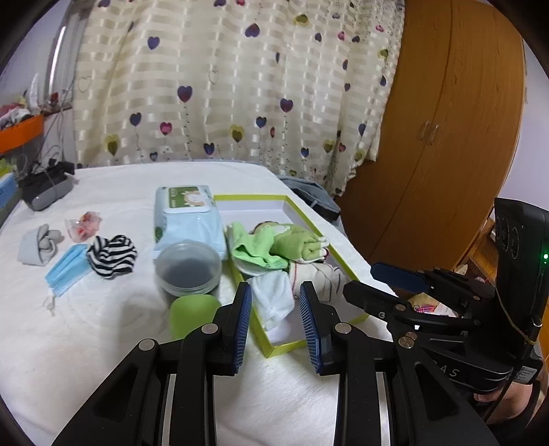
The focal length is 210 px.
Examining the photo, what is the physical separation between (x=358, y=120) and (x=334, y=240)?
2.520 feet

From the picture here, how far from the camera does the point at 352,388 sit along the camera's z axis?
0.153 feet

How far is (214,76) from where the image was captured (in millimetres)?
533

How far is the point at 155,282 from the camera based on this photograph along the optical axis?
231 millimetres

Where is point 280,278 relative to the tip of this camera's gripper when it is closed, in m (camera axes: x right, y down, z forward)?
(0.006, 0.011, 0.077)

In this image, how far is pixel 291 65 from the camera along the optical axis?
0.668 meters

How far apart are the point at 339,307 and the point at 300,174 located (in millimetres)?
846

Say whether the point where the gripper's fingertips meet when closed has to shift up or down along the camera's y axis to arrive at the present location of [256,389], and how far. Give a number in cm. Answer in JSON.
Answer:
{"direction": "down", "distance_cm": 11.6}

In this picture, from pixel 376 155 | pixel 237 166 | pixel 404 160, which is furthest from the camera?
pixel 376 155

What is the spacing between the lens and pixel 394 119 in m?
0.810

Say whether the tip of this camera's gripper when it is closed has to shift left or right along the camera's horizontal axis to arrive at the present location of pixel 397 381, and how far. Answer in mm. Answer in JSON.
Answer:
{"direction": "right", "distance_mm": 43}

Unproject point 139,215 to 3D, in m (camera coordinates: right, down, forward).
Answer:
(-0.240, -0.030, 0.321)

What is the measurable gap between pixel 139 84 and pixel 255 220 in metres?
0.592

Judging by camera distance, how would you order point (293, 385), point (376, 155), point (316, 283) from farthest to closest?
point (376, 155) > point (316, 283) > point (293, 385)

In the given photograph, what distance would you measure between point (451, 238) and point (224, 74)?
108.5 cm

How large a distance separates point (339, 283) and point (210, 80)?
685 mm

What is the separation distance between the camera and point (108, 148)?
49.2 cm

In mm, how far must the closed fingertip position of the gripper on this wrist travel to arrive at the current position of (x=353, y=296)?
62

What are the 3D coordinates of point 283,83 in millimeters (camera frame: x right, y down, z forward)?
(38, -622, 718)

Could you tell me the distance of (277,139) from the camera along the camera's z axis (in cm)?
87.9

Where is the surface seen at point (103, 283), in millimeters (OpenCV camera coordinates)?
(-219, 65, 200)

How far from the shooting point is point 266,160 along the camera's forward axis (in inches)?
35.51

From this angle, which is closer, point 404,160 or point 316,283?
point 316,283

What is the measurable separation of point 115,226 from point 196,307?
0.812 ft

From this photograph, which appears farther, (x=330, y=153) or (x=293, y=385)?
(x=330, y=153)

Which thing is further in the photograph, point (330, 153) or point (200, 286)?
point (330, 153)

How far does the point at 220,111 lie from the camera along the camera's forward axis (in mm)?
656
